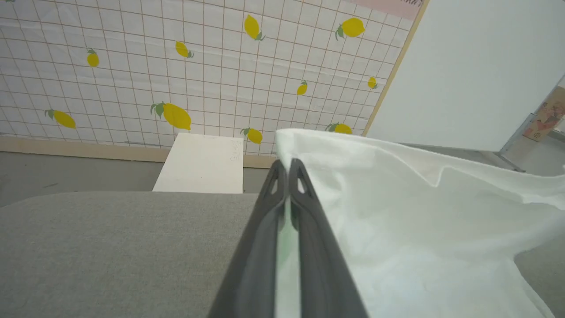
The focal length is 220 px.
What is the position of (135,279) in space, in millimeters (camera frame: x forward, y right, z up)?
(189, -132, -115)

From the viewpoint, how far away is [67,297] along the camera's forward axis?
16.6 cm

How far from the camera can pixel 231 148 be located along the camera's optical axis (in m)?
0.74

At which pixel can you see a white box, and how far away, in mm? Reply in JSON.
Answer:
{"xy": [201, 164], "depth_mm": 653}

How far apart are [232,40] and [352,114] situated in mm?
475

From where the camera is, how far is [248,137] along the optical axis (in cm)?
79.9

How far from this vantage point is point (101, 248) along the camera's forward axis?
0.20 m

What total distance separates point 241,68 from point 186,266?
57.2 cm

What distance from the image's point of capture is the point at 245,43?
0.61 meters

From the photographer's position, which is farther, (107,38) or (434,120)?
(434,120)

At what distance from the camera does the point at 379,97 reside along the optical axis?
77.3 centimetres

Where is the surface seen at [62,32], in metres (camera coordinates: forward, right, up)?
(0.523, -0.562, 0.304)

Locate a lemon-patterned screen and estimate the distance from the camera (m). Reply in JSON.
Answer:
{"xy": [198, 66], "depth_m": 0.628}

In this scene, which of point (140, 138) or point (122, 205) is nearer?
point (122, 205)

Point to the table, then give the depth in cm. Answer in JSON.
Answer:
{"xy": [111, 247], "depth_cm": 20.8}

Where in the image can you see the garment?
(397, 212)

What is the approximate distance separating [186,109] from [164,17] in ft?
0.85

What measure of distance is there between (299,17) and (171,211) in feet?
1.91

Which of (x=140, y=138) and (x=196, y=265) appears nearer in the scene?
(x=196, y=265)

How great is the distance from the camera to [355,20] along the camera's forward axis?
2.012 feet

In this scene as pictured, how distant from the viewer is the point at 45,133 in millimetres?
677
